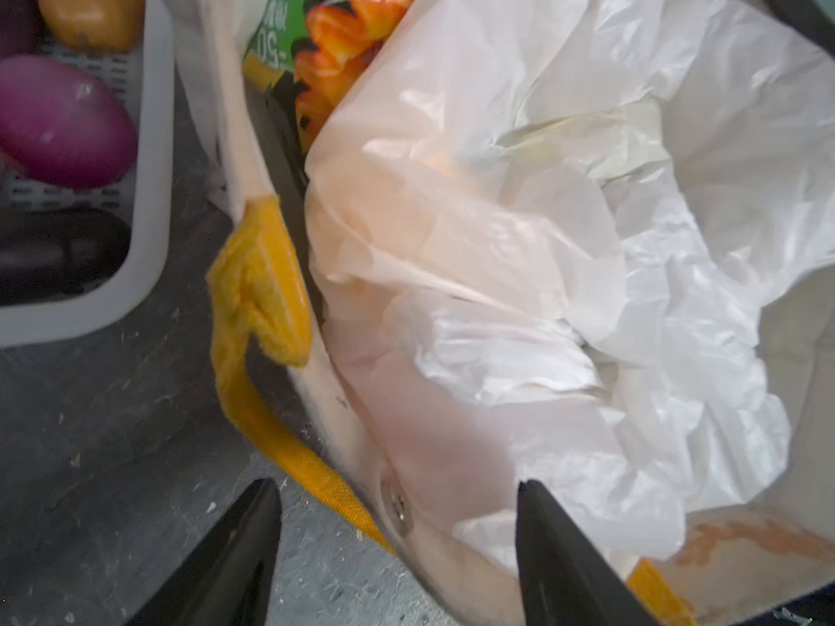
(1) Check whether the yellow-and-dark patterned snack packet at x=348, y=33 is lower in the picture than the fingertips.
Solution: No.
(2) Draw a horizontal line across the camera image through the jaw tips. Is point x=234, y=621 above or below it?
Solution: Below.
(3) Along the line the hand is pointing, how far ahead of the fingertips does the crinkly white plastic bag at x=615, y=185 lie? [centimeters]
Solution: ~8.6 centimeters.
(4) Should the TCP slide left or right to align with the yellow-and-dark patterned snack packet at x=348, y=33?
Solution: Left.
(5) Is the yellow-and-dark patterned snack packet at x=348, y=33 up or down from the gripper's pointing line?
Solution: Up.
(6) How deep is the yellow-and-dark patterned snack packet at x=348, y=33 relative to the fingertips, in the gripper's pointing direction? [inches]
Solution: ~3.6 inches.
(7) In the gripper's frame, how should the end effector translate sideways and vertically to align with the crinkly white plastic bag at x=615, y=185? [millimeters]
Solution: 86 millimeters right, 51 millimeters up.
